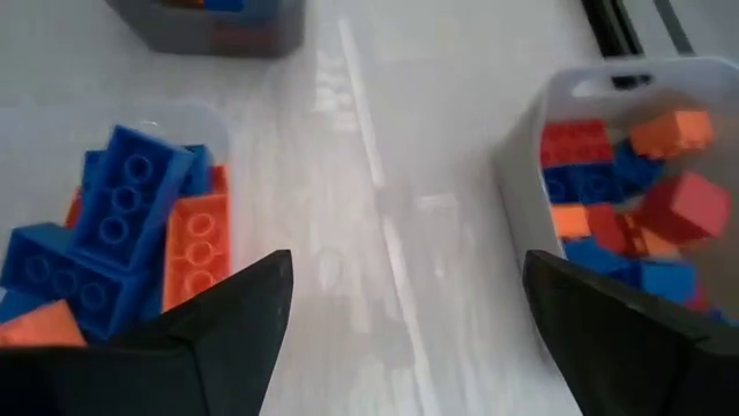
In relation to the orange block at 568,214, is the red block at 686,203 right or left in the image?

Right.

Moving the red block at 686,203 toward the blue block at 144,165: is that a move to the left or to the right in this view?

Left.

